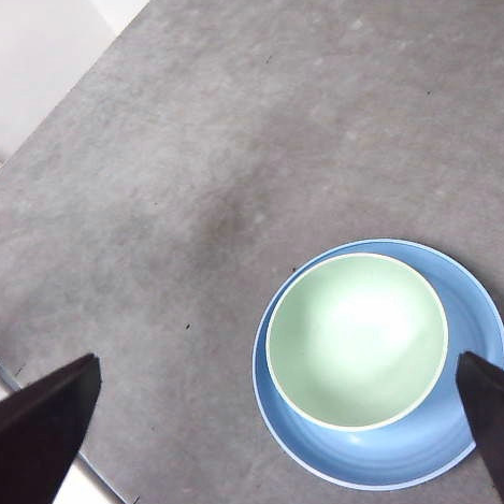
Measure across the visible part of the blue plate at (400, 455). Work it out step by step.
Real span ~ 19.8 cm
Opposite edges: (326, 480), (426, 246)
Span in pixels = sqrt((426 - 326)**2 + (480 - 246)**2) = 254 px
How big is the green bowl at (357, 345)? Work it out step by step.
Real span ~ 13.5 cm
Opposite edges: (267, 341), (447, 341)
Span in pixels = 447 - 267 = 180 px
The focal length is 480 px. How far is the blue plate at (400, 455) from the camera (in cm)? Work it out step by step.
Depth = focal length * real span / span in pixels = 480 * 19.8 / 254 = 37.4 cm
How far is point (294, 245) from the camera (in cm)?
48.6
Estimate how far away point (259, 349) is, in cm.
42.0
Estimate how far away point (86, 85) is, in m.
0.786
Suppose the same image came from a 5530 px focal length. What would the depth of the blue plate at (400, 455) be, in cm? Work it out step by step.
Depth = focal length * real span / span in pixels = 5530 * 19.8 / 254 = 431.1 cm
